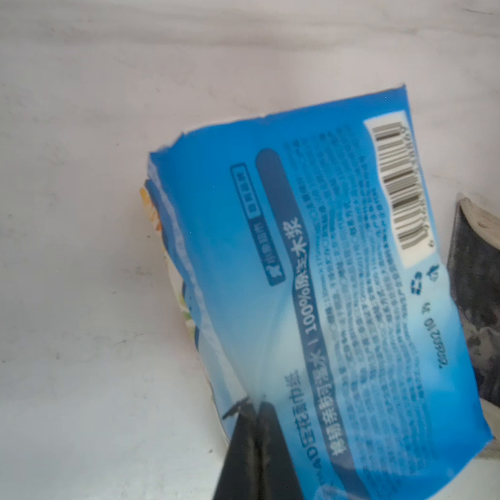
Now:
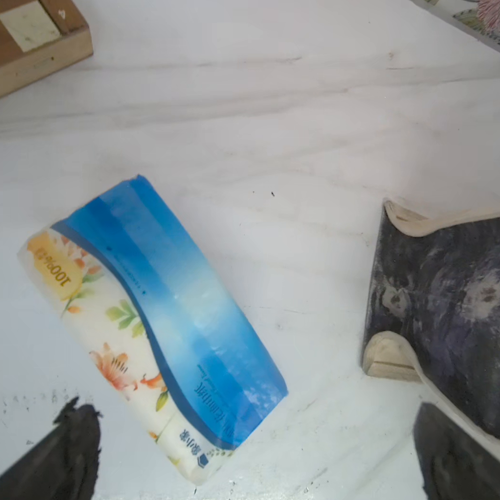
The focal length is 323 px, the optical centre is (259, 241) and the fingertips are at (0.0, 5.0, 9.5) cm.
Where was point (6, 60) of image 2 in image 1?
out of view
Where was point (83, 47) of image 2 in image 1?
out of view
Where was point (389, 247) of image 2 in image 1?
[465, 265]
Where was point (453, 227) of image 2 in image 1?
out of view
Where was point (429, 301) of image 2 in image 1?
out of view
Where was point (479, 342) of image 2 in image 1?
out of view
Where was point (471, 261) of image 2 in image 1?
out of view
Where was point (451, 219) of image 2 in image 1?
out of view
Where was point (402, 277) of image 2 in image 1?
[484, 311]
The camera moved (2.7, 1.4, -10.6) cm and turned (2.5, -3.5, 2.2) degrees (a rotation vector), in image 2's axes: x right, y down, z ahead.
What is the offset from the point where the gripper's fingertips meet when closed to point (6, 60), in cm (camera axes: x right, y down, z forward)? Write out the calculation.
Match in image 1: out of view, so can't triangulate
Depth ≈ 19.5 cm
Right of the camera ≈ -15.3 cm
Down from the camera ≈ -10.3 cm
From the fingertips = (right, down, depth) - fingertips = (-15.3, -10.3, 19.5) - (0.0, 5.0, 9.5) = (-15.3, -15.3, 10.0) cm
Between the fingers? no
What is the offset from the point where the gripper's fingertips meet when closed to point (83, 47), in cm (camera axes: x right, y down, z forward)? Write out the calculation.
Match in image 1: out of view, so can't triangulate
Depth ≈ 22.7 cm
Right of the camera ≈ -12.4 cm
Down from the camera ≈ -12.8 cm
From the fingertips = (right, down, depth) - fingertips = (-12.4, -12.8, 22.7) - (0.0, 5.0, 9.5) = (-12.4, -17.8, 13.2) cm
Between the fingers? no
